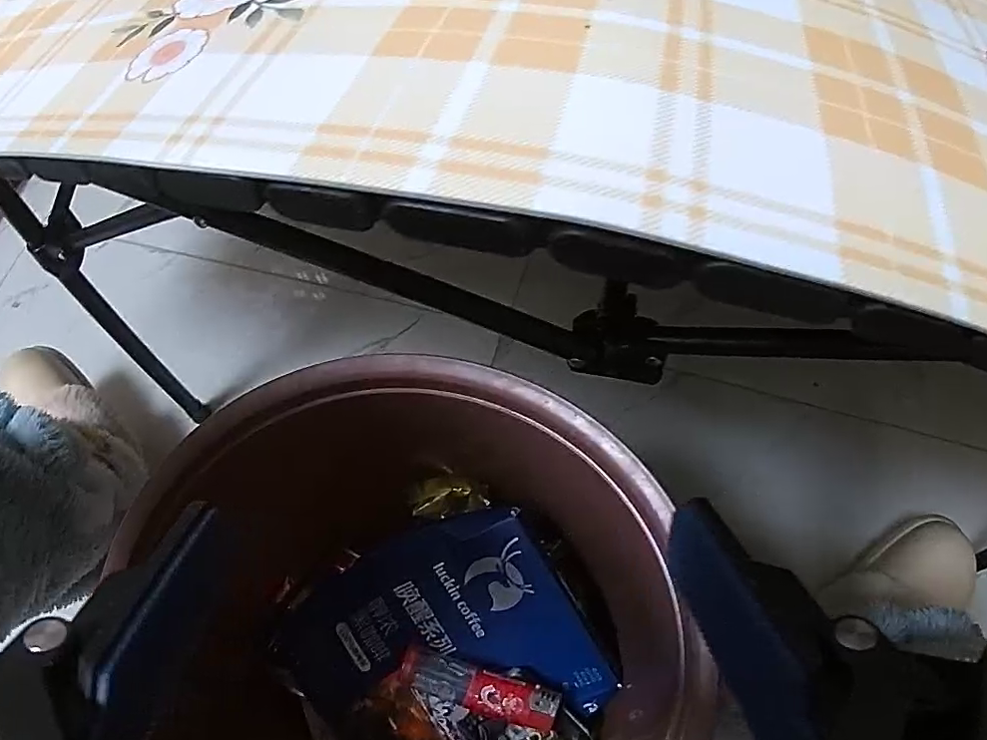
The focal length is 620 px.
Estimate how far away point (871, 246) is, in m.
0.094
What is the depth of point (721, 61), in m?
0.122
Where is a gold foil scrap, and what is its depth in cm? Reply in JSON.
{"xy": [444, 489], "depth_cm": 35.3}
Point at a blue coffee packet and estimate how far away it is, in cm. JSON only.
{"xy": [451, 605], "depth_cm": 30.1}
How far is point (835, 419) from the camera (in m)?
0.557
